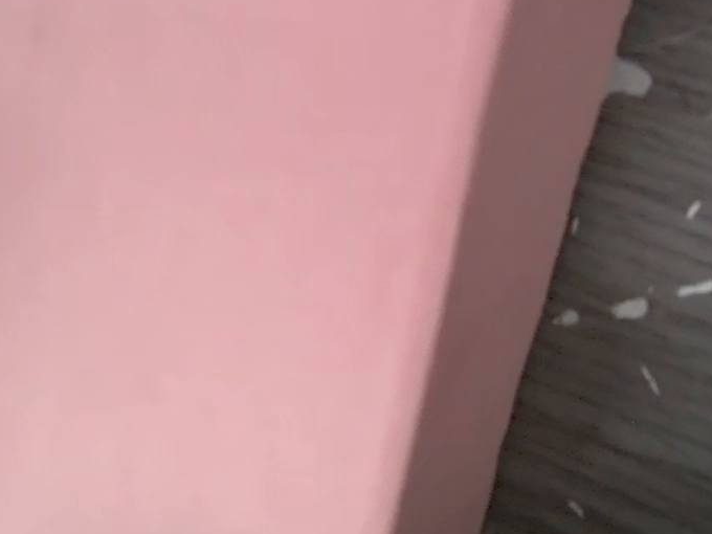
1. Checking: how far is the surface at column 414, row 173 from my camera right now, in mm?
approximately 58 mm
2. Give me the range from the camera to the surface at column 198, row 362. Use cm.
approximately 6.8 cm
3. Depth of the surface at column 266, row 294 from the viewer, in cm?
approximately 6.4 cm
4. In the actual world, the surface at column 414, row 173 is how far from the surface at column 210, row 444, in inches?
approximately 1.2 in
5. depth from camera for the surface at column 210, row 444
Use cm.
approximately 6.9 cm
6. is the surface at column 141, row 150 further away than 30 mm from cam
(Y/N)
Y
